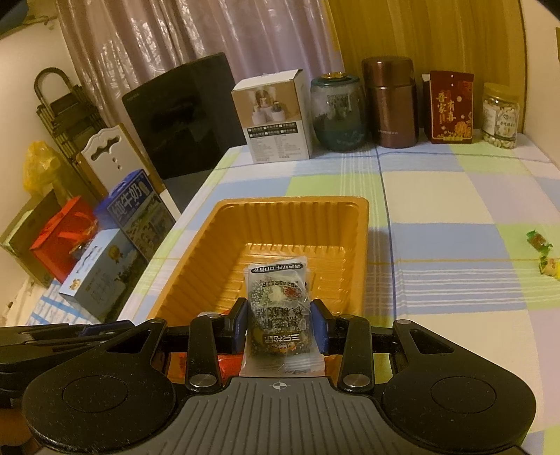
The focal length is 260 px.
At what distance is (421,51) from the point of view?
15.92 inches

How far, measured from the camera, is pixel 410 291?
27.1 centimetres

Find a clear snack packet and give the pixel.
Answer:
(278,308)

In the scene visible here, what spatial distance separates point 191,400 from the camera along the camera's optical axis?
0.049 m

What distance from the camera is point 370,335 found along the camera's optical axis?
8.0 centimetres

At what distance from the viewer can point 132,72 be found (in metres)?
1.285

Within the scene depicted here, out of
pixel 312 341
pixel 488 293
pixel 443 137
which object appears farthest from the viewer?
pixel 443 137

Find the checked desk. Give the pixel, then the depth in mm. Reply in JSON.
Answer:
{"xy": [437, 195], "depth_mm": 366}

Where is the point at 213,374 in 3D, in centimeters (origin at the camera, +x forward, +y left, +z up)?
(6.0, 1.7, -3.4)

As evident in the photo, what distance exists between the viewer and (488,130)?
0.414m

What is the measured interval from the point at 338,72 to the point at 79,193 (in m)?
1.865

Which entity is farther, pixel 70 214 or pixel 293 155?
pixel 70 214

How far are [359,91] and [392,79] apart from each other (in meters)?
0.077

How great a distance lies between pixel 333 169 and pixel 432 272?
29.5 centimetres

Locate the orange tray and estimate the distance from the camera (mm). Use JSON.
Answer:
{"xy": [360, 224], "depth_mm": 282}

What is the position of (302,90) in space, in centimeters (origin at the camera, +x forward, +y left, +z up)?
(47.1, -4.9, 31.0)

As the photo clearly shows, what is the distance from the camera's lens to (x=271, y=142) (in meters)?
0.535

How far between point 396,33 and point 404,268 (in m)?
0.512

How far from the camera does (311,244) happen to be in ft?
1.185

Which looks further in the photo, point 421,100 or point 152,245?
point 152,245
